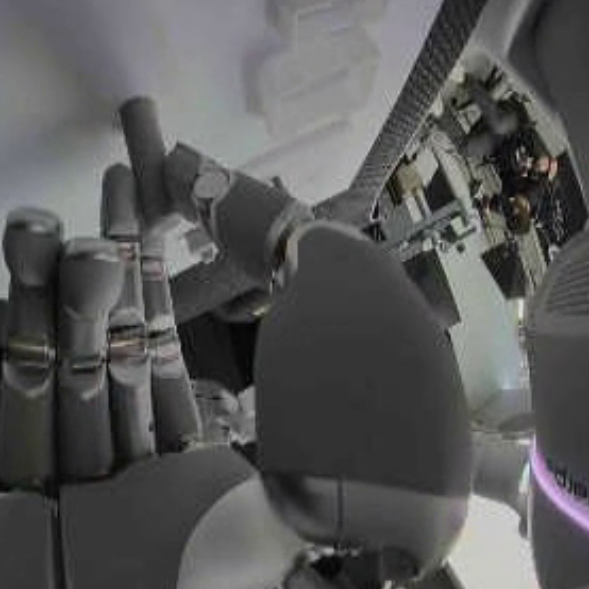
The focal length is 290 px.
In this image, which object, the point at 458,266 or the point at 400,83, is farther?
the point at 458,266

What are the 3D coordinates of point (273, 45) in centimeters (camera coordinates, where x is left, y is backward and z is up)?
(0.5, -12.1, 9.7)

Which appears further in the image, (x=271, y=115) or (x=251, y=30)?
(x=271, y=115)

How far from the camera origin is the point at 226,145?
0.173 m

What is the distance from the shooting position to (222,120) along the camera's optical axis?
0.491 ft

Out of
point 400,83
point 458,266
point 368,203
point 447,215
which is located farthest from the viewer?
point 458,266

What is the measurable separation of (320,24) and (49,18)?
11.8 centimetres

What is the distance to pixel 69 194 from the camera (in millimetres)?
119

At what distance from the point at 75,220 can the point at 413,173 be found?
58.78 inches

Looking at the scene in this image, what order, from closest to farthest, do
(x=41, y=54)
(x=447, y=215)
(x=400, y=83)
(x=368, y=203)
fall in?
(x=41, y=54) < (x=400, y=83) < (x=368, y=203) < (x=447, y=215)

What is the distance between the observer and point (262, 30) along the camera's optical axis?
11.0 cm

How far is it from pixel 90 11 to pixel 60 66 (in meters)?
0.021

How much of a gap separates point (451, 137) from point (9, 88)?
264.5cm

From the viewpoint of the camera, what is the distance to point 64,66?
0.066 metres

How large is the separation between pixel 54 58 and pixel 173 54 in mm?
49

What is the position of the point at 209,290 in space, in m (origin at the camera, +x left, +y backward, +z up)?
(0.159, -0.522, 0.006)

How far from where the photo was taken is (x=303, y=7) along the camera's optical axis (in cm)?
10.0

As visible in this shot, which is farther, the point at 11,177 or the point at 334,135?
the point at 334,135

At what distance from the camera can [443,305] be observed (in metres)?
1.308

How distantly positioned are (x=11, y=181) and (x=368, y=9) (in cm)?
19.2

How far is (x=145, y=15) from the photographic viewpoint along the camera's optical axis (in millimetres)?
73

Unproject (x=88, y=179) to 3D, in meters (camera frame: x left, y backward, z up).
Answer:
(0.108, -0.121, 0.051)

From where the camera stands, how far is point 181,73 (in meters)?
0.106
